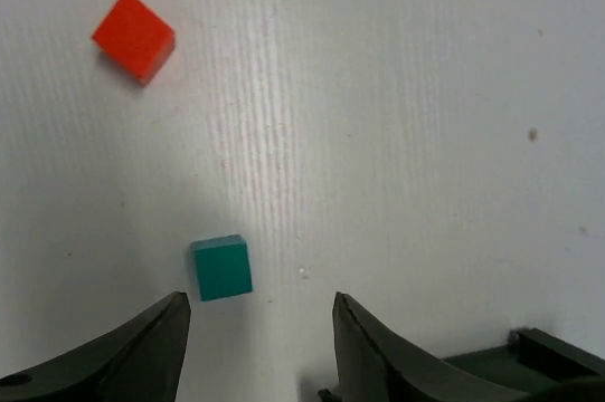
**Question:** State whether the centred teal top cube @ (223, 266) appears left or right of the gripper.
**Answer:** left

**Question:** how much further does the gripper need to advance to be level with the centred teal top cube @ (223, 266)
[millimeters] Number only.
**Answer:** 44

